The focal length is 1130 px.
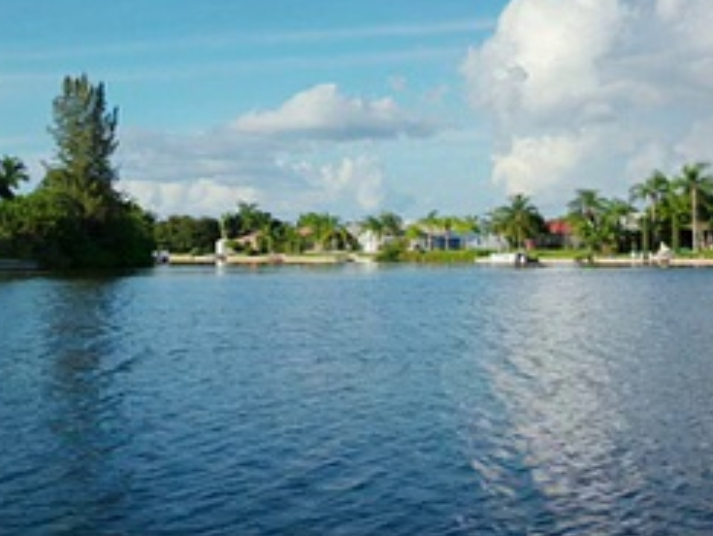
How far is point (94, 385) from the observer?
3072 cm

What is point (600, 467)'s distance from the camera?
20.9 m

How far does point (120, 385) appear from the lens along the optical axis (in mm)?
30874

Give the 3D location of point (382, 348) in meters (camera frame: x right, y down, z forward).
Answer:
(0.93, 2.99, 43.12)

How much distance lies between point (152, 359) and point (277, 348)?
20.4ft

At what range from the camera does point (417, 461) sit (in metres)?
21.2

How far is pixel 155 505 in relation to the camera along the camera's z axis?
689 inches

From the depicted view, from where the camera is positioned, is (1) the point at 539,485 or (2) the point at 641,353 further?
(2) the point at 641,353

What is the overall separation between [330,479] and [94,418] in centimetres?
801

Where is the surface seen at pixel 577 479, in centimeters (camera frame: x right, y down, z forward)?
(374, 358, 1993)

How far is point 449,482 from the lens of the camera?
19.5 metres

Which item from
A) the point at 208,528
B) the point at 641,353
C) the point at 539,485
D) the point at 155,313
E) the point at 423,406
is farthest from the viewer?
the point at 155,313

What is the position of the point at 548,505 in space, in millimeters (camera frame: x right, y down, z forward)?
(2936, 3648, 18047)

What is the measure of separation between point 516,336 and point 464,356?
926 centimetres

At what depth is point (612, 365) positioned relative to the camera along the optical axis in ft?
123

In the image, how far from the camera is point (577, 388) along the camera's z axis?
31.6 metres

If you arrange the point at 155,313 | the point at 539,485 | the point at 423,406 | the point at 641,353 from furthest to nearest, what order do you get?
the point at 155,313, the point at 641,353, the point at 423,406, the point at 539,485

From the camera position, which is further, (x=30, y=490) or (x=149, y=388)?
(x=149, y=388)

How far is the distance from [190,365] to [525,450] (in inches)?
634

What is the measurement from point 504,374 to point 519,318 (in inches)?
1020

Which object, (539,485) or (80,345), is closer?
(539,485)

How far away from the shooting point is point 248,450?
21954mm

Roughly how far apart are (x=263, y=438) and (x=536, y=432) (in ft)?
19.2
